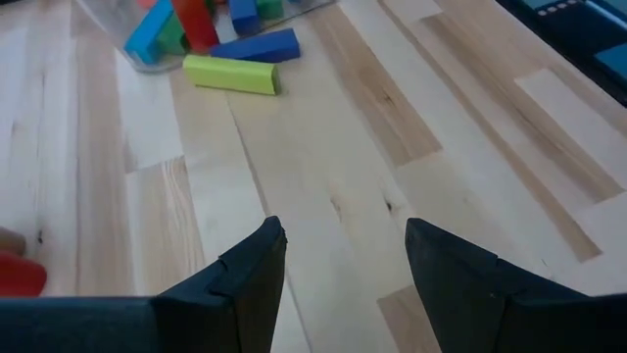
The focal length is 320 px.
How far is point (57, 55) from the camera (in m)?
0.307
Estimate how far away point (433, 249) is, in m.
0.085
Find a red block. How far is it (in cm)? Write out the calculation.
Location: (206, 35)
Edges: (184, 29), (211, 17)
Size in the image = sqrt((211 - 184)^2 + (29 - 17)^2) = 30 px
True size ≈ 2.5 cm
Distance = focal length * true size / size in the image = 320 * 2.5 / 30 = 26.7 cm
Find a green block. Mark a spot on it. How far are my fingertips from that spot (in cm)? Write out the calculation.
Where the fingertips would meet: pixel (345, 235), depth ≈ 11.0 cm
Green block: pixel (170, 39), depth ≈ 28.2 cm
Forward = object depth - fingertip depth = 28.2 - 11.0 = 17.2 cm
Right of the fingertips ≈ -14.1 cm
Down from the fingertips ≈ -14.5 cm
Distance = sqrt(forward^2 + right^2 + down^2) = sqrt(17.2^2 + (-14.1)^2 + (-14.5)^2) = 26.5 cm
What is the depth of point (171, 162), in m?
0.235
